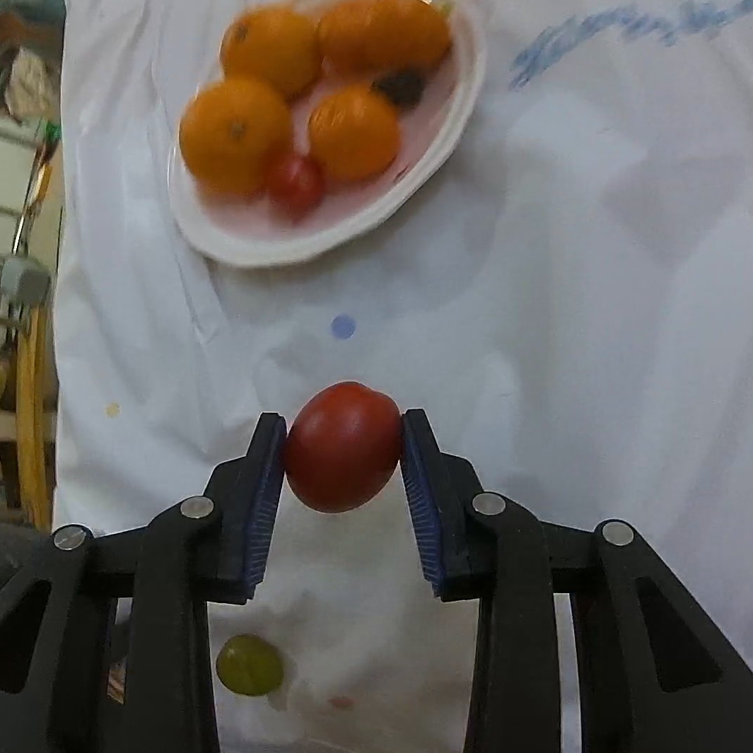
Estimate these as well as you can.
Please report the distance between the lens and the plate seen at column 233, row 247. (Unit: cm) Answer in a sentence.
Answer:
From where the picture was taken, the plate seen at column 233, row 247 is about 21.1 cm away.
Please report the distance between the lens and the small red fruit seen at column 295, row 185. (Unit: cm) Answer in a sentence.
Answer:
From where the picture was taken, the small red fruit seen at column 295, row 185 is about 20.0 cm away.
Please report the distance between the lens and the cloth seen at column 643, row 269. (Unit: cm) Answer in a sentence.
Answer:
From where the picture was taken, the cloth seen at column 643, row 269 is about 12.3 cm away.
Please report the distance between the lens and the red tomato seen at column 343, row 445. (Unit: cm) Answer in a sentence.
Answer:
From where the picture was taken, the red tomato seen at column 343, row 445 is about 11.2 cm away.
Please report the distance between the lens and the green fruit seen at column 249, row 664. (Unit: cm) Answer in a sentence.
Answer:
From where the picture was taken, the green fruit seen at column 249, row 664 is about 14.6 cm away.
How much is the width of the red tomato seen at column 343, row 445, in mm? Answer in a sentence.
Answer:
The true width of the red tomato seen at column 343, row 445 is 32 mm.
